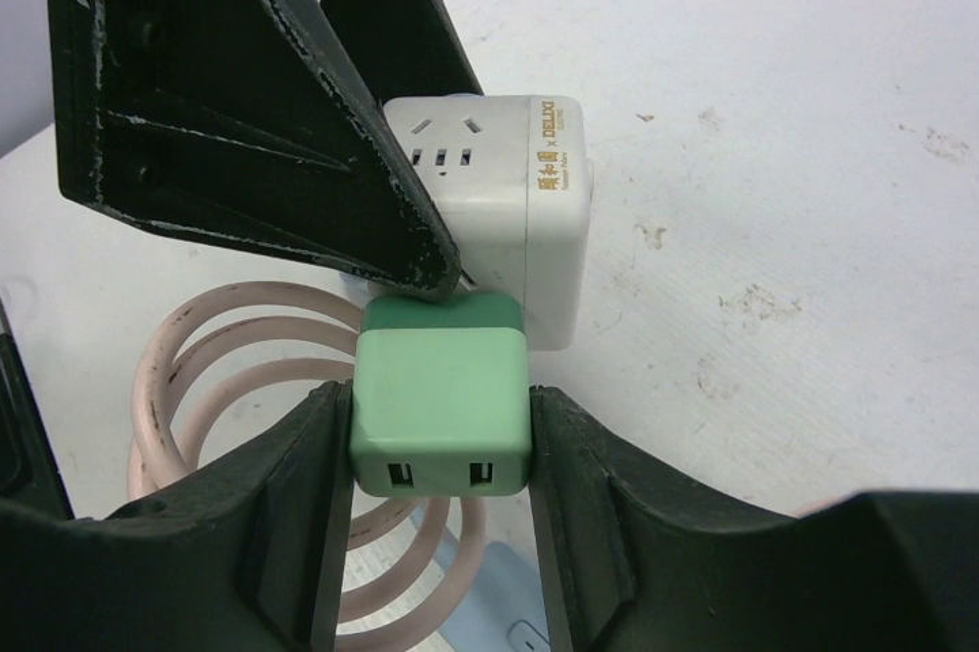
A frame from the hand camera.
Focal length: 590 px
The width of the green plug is 38 millimetres.
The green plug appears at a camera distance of 125 millimetres.
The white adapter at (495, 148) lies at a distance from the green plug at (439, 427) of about 69 millimetres.
